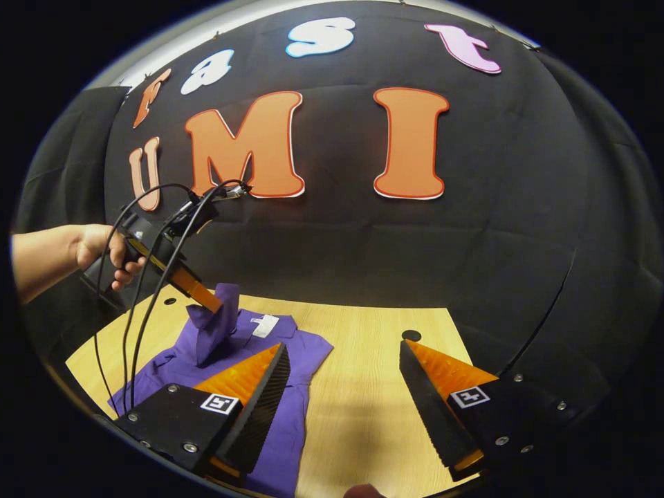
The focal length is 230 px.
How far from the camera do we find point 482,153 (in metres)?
0.385

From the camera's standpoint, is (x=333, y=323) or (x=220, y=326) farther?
(x=333, y=323)

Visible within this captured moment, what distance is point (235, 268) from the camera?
68.3cm

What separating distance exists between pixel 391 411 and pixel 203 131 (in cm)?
84.3

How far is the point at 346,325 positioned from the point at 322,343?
111 mm

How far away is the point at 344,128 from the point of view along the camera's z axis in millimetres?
415

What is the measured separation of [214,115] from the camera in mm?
424

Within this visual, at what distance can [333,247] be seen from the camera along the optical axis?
0.584 metres

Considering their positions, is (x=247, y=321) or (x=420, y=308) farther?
(x=420, y=308)

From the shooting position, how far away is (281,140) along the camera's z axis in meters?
0.443

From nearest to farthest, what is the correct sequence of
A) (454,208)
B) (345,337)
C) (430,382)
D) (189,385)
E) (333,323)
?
(430,382) < (189,385) < (454,208) < (345,337) < (333,323)

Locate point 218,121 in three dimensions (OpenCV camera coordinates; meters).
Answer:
(-0.292, -0.374, 0.430)

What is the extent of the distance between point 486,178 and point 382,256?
357 mm

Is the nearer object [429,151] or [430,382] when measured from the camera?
[430,382]

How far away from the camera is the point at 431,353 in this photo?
0.377 ft

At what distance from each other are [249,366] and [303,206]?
1.513ft

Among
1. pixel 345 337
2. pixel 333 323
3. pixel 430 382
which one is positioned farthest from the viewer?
pixel 333 323

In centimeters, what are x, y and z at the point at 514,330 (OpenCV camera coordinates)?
(65.4, 32.7, 54.4)

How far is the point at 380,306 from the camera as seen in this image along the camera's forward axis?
0.677 metres

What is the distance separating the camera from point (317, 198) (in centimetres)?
51.2

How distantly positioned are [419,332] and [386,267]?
229 millimetres

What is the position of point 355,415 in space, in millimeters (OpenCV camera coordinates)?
(39, 334, 290)

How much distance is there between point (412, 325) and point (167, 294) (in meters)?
0.942
